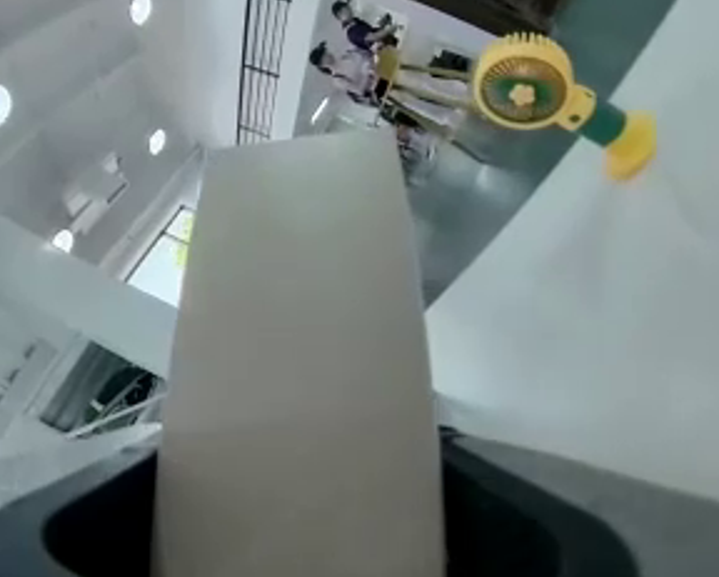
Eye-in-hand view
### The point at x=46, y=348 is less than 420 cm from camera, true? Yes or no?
Yes

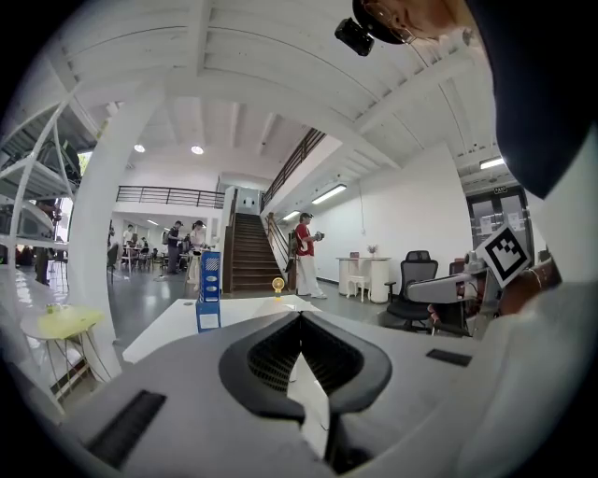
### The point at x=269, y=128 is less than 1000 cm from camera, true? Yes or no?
Yes

